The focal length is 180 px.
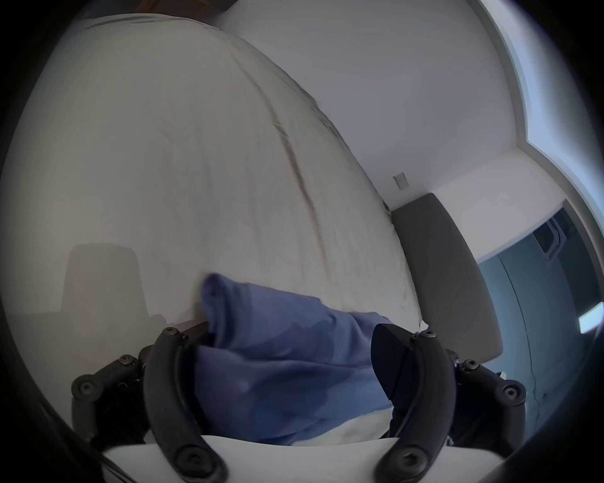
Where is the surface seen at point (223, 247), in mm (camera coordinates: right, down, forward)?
(-49, 3, 104)

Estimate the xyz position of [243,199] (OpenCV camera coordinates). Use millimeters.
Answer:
(-46, -34, 133)

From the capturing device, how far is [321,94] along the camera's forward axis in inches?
37.21

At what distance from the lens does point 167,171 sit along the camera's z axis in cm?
8.6

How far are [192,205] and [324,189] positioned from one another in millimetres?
231

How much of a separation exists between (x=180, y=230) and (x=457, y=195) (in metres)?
1.921

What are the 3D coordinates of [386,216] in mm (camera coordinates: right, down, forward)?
(559, -173, 1104)

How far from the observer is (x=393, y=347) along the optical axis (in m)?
0.073

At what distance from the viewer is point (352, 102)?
3.177ft

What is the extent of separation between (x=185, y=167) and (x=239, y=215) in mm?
53

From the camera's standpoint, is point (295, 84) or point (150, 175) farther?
point (295, 84)

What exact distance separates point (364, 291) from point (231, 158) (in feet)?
0.811

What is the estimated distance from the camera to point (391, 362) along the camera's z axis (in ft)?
0.232

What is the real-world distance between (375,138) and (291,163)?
4.210ft

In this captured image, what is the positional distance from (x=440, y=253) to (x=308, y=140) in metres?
1.277

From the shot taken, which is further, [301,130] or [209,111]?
[301,130]

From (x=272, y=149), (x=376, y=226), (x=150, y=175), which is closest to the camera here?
(x=150, y=175)

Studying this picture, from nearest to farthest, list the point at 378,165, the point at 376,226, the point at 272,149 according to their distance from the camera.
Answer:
the point at 272,149 < the point at 376,226 < the point at 378,165

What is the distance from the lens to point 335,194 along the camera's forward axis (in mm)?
337

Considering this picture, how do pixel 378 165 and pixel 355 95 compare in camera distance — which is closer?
pixel 355 95

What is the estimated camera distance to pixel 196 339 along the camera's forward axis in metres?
0.069

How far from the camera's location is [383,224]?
0.802 m

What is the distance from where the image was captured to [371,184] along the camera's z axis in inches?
51.12
